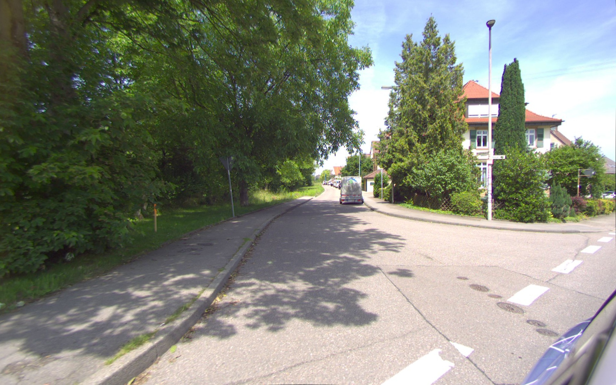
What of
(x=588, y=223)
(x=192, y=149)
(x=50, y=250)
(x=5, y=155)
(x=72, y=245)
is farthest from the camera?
(x=588, y=223)

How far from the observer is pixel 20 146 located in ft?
14.5

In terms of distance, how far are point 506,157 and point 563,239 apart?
19.5 feet

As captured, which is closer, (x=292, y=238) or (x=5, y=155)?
(x=5, y=155)

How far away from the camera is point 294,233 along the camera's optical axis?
1023 centimetres

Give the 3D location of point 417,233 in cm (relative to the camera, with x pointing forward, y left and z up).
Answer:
(1075, -382, -145)

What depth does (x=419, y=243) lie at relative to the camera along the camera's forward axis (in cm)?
884

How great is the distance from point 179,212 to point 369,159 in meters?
60.3

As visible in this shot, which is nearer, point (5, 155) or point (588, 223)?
point (5, 155)

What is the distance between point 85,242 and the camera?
504cm

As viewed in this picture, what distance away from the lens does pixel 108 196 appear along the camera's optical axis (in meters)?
5.03

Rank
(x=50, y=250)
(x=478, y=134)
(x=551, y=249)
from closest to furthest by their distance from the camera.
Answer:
1. (x=50, y=250)
2. (x=551, y=249)
3. (x=478, y=134)

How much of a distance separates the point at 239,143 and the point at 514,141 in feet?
43.9

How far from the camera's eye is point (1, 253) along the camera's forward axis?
4292 millimetres

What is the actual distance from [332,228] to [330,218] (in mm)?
3453

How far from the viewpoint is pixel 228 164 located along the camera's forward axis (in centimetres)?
1383

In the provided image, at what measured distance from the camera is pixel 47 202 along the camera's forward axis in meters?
4.62

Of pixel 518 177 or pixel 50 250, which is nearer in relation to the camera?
pixel 50 250

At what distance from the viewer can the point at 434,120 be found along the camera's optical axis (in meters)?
19.5

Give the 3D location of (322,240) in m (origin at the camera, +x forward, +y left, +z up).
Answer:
(9.03, -0.52, -1.40)

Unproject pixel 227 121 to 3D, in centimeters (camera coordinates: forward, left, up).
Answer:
(1604, 382, 328)

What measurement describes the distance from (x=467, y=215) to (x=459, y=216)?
571 millimetres

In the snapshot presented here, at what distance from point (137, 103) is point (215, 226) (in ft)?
23.3
